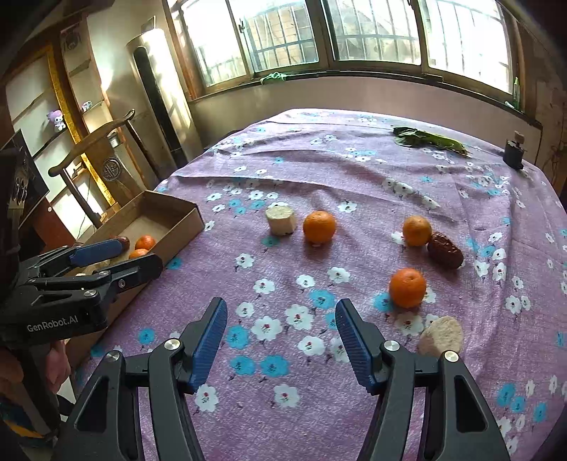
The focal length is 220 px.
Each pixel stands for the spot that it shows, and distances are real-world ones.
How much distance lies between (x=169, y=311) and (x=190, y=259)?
2.97 inches

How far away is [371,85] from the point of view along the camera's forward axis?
891 millimetres

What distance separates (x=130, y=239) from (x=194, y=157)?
1789mm

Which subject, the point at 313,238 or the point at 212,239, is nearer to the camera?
the point at 313,238

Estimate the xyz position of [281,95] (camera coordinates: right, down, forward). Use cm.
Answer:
(0.9, -102.0, 123.8)

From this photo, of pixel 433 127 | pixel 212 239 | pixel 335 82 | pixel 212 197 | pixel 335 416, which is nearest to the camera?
pixel 335 416

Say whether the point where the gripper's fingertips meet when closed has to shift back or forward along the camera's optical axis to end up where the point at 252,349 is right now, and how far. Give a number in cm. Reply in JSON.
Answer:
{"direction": "forward", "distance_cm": 3.8}

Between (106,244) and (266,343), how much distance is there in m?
0.179

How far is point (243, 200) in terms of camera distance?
32.7cm

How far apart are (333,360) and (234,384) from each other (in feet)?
0.268

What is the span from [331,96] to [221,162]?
104.3 centimetres

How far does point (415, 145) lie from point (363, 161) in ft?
0.506

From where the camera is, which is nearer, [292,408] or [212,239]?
[292,408]

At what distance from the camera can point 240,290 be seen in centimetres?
21.3

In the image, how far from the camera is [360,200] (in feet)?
0.865

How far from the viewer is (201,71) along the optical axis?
1523mm

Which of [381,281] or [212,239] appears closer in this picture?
[381,281]

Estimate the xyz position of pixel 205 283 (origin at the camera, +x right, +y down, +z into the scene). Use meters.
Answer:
(-0.082, 0.043, 0.228)

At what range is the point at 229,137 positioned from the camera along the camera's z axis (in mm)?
561

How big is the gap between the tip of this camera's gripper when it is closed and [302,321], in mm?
58

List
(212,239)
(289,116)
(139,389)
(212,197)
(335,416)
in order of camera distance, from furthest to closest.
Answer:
(289,116)
(212,197)
(212,239)
(139,389)
(335,416)

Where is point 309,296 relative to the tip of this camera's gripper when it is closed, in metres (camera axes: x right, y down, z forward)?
(0.025, 0.011, 0.063)

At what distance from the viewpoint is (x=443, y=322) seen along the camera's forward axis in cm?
11.8

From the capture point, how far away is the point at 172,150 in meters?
1.690

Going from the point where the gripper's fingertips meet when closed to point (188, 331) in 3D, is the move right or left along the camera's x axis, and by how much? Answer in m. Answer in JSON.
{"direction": "left", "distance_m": 0.041}

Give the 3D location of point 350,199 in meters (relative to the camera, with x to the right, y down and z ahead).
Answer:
(0.092, -0.059, 0.269)

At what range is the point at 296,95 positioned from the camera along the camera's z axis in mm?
1183
